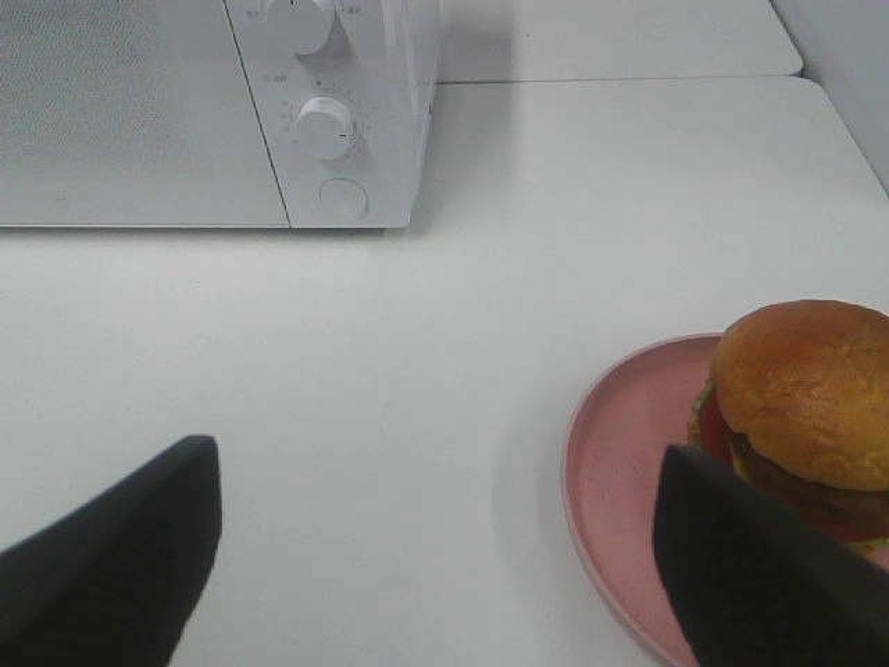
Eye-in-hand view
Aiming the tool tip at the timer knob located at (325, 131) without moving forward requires 0.073 m left and 0.025 m up.
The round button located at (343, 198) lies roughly 0.415 m from the fingertips.
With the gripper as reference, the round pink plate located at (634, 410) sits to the right.
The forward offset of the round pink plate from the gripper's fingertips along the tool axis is 0.248 m.
